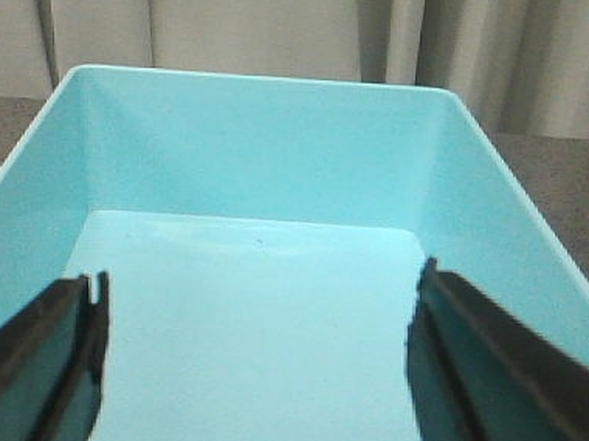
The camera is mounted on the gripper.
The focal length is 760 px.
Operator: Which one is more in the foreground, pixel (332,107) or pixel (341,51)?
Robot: pixel (332,107)
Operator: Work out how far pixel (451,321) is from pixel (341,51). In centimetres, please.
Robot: 57.2
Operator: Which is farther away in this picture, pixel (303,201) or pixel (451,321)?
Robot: pixel (303,201)
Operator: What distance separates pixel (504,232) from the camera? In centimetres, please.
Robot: 36.2
